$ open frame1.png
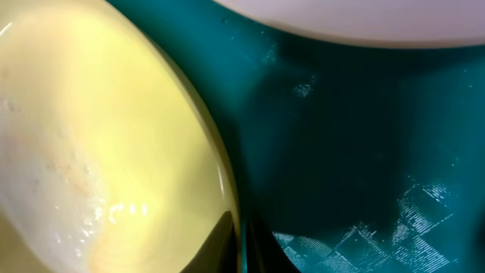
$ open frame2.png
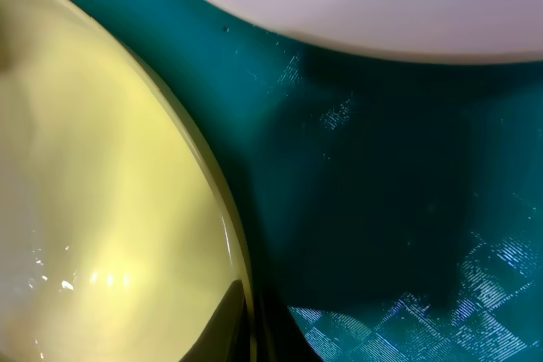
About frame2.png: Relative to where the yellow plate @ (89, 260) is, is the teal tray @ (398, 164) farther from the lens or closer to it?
Closer.
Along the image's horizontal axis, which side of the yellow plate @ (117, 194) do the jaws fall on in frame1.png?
Right.
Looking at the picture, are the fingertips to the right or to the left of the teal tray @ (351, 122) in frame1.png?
Left.
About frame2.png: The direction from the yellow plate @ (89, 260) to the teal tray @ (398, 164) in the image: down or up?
Up.
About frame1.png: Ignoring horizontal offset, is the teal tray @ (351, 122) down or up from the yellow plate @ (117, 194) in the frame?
Up.
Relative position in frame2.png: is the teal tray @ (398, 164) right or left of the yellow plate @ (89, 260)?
Right.
